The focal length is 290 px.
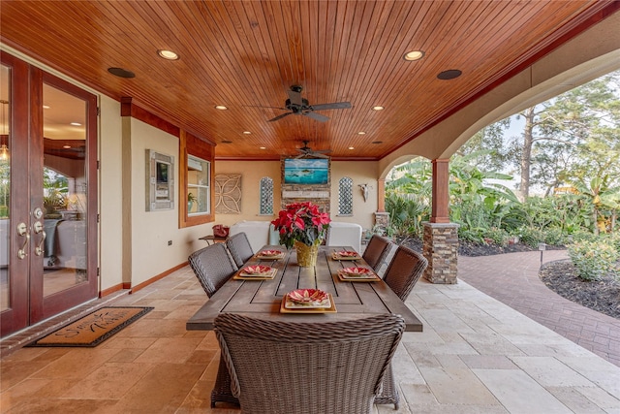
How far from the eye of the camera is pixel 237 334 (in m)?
1.00

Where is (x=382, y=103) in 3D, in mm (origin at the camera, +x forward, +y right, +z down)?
(4242, 1061, -1525)

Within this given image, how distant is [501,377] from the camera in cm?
223

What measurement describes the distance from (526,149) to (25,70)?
43.4ft

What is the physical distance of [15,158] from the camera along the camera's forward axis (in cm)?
277

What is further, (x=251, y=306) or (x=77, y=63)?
(x=77, y=63)

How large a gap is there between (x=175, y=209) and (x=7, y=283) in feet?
9.21

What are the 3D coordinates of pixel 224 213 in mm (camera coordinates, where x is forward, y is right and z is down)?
(9508, -2826, 224)

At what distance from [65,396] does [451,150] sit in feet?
17.3

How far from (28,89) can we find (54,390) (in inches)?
110

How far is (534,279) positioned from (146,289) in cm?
635

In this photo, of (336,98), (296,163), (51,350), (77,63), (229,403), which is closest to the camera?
(229,403)

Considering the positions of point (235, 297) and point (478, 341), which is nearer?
point (235, 297)

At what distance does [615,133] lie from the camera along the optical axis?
7.25 meters

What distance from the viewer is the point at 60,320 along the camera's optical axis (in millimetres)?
3107

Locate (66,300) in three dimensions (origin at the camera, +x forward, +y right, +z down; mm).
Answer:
(3324, -2808, 1072)

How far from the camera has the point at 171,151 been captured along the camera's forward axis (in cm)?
529

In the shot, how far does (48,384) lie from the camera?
2123mm

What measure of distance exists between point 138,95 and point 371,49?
3.22 m

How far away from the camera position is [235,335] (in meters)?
1.01

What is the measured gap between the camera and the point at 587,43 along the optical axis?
2.21 m

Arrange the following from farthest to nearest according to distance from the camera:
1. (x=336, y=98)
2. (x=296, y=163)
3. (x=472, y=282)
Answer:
(x=296, y=163) → (x=472, y=282) → (x=336, y=98)

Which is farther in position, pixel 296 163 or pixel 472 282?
pixel 296 163
